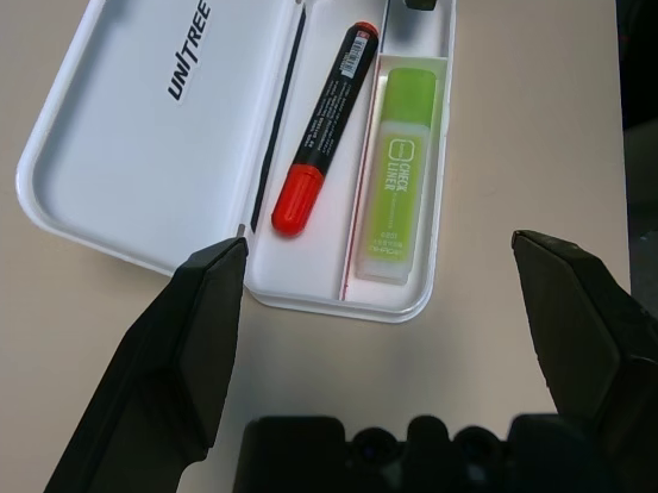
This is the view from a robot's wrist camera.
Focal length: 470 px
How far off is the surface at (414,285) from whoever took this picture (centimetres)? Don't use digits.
Twenty-one centimetres.

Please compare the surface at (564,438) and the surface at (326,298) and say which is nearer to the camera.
The surface at (564,438).

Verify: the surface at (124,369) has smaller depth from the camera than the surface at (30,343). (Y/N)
Y.

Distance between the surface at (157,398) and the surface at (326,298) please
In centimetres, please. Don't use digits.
Thirteen centimetres.

